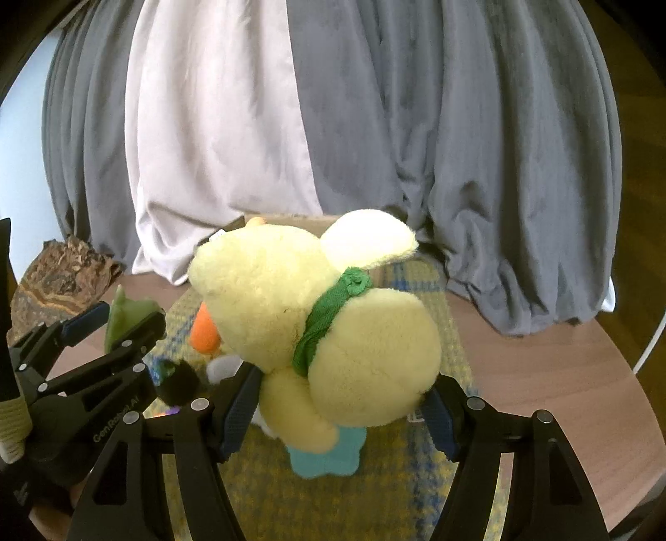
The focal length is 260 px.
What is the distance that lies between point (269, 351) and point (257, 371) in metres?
0.013

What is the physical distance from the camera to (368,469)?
0.201 m

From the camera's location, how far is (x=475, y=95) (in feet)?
0.962

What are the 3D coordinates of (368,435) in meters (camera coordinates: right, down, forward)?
(0.032, 0.157, 0.237)

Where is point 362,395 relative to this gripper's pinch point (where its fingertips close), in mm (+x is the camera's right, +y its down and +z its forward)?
(8, 1, -47)

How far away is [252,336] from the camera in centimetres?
9.0

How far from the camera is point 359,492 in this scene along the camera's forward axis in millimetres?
181

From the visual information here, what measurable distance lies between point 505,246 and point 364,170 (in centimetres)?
31.8

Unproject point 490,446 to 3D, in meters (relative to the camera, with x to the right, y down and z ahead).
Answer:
(0.041, 0.043, 0.050)

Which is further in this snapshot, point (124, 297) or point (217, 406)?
point (124, 297)

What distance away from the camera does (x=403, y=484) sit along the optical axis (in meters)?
0.185

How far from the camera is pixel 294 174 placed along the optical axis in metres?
0.504

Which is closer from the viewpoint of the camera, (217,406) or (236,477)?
(217,406)

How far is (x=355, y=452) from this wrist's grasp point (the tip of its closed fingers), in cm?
14.1

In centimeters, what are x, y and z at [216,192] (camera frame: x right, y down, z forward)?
(-26.0, -20.1, 48.4)

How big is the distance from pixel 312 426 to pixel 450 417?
0.179 feet

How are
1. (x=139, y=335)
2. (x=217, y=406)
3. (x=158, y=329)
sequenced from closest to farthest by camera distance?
(x=217, y=406), (x=139, y=335), (x=158, y=329)

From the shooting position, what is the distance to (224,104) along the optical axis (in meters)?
0.368

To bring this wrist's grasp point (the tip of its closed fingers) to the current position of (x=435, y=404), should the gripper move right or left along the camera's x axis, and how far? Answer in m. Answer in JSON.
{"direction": "right", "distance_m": 0.033}

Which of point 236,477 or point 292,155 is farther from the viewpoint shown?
point 292,155

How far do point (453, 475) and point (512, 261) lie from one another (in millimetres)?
395

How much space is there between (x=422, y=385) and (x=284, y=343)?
5.3cm

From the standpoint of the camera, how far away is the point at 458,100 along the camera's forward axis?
29.4cm

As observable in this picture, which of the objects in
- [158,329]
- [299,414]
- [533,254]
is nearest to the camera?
[299,414]

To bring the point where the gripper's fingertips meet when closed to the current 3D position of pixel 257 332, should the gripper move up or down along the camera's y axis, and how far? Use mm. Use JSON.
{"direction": "up", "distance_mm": 19}

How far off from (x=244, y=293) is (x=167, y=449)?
0.204 feet

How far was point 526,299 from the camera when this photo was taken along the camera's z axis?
36.1cm
